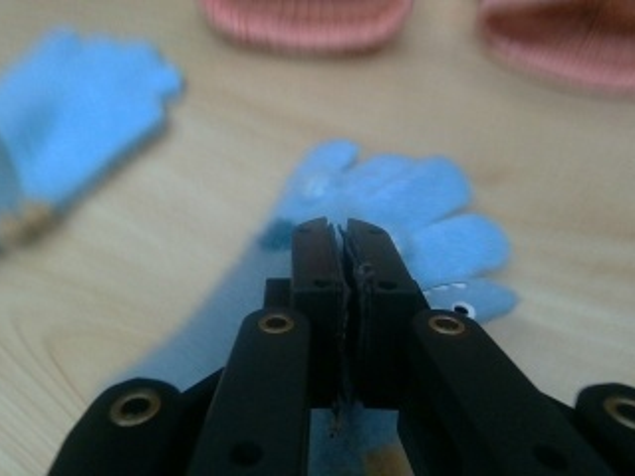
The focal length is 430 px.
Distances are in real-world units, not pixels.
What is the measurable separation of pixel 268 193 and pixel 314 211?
2.9 centimetres

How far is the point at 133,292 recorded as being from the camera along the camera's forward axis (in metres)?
0.13

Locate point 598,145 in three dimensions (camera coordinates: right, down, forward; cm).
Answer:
(11.0, -3.6, 17.5)

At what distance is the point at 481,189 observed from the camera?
0.526 ft

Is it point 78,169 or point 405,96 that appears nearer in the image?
point 78,169

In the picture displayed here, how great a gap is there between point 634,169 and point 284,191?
0.13m

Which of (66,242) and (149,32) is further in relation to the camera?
(149,32)

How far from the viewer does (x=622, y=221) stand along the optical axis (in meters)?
0.15

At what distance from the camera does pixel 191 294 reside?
0.13 m

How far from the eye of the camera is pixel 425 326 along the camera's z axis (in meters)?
0.07

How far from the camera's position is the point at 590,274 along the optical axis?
0.14 metres

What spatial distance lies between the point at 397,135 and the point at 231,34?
4.07 inches

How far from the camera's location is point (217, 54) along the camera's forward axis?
0.20 m

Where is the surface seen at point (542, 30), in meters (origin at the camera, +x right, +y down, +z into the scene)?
(0.097, -0.090, 0.190)

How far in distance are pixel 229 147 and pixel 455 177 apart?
3.37 inches

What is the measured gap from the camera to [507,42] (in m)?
0.20

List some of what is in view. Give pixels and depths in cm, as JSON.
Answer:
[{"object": "blue fabric", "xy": [409, 213], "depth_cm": 12.3}]

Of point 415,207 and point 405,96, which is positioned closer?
point 415,207
